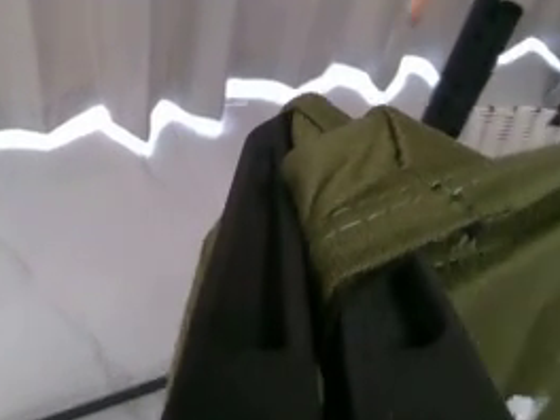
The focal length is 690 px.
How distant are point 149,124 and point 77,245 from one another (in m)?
0.318

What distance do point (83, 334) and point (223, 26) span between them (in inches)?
24.70

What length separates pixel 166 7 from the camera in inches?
49.65

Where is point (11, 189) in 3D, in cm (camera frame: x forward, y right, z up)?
(133.5, -52.8, 4.0)

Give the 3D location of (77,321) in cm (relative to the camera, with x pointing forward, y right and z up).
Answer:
(118.6, -34.7, -19.0)

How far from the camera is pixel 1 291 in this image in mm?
1194

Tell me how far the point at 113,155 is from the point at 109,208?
0.142 metres

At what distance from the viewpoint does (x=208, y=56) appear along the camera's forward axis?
4.543 feet

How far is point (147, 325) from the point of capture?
3.950 feet

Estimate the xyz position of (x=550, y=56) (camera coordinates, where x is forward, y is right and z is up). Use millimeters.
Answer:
(1890, 732, 420)

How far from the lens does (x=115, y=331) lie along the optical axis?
3.897ft

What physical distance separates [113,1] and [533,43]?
1207 mm

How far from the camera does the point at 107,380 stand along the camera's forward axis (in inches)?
44.56

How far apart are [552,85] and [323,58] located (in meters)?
0.641

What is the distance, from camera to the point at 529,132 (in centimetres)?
103.5

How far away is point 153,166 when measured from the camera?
4.711 feet

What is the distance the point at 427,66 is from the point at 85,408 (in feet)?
3.839

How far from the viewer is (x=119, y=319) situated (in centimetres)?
120.3
